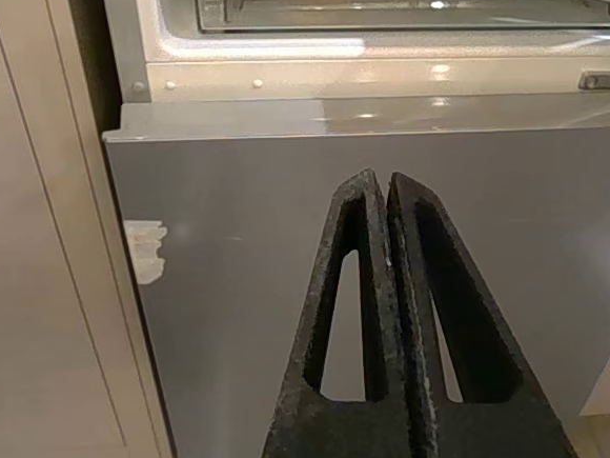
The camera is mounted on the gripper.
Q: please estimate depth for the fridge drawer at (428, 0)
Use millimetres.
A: Approx. 660 millimetres
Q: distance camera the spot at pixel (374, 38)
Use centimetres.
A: Approx. 66.5 centimetres
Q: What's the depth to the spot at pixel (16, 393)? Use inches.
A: Approx. 40.6 inches
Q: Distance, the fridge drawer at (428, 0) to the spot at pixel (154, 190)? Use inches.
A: Approx. 12.9 inches
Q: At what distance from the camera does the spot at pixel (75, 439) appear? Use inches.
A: Approx. 44.6 inches
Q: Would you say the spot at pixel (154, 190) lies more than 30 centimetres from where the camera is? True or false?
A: True
